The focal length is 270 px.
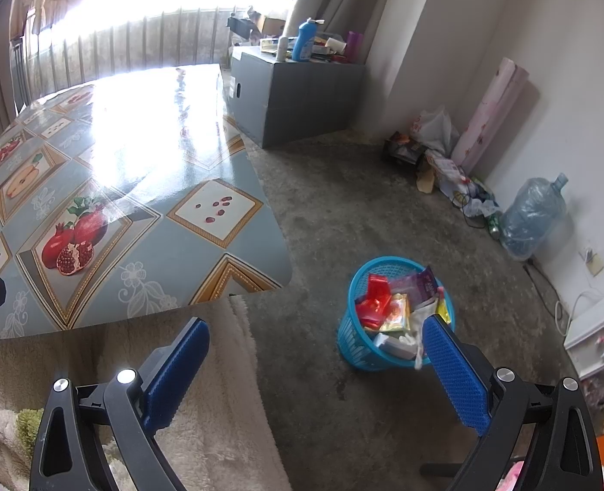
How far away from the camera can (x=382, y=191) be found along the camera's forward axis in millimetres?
1091

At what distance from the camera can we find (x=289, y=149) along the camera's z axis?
1.162 metres

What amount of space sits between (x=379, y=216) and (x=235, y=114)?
33.62 inches

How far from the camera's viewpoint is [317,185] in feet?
3.384

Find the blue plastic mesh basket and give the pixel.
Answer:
[355, 343]

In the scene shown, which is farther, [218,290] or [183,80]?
[183,80]

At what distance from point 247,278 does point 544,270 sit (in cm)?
159.2

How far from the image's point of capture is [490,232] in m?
1.070

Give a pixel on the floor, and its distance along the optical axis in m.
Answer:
(353,205), 0.996 m

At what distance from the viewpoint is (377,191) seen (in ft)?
3.544

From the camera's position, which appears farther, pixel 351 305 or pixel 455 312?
pixel 455 312

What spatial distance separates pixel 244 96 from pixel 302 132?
1.093ft

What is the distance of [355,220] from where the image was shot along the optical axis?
0.945 meters

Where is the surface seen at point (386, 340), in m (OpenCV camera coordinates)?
(0.148, 0.168, 0.436)

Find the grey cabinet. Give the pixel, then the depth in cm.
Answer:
[296,93], 99.5 cm

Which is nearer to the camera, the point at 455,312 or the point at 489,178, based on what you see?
the point at 455,312

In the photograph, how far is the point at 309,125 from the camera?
1.198m

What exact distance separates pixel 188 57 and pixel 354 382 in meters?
2.508

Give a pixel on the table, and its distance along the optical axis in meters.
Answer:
(137, 231), 0.203 meters

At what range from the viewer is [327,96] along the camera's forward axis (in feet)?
3.647

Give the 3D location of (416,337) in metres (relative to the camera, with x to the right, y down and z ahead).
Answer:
(0.220, 0.178, 0.459)
